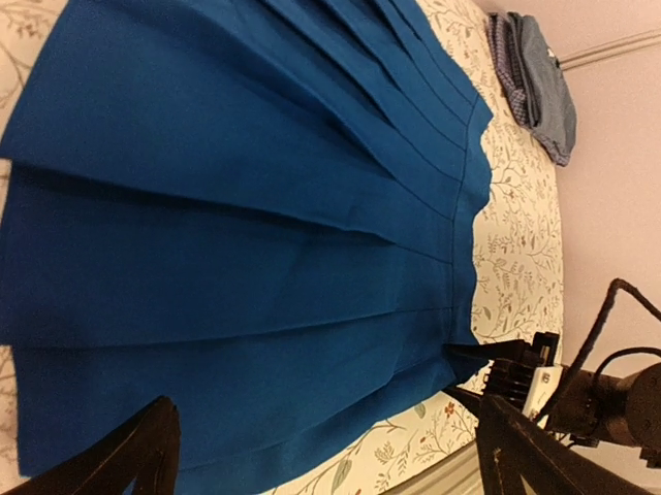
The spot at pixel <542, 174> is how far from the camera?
59.3 centimetres

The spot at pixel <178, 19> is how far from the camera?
16.2 centimetres

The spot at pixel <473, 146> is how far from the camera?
36.5 centimetres

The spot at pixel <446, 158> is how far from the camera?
33.0 centimetres

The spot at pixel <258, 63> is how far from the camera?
19.9 centimetres

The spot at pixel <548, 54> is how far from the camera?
53.4 centimetres

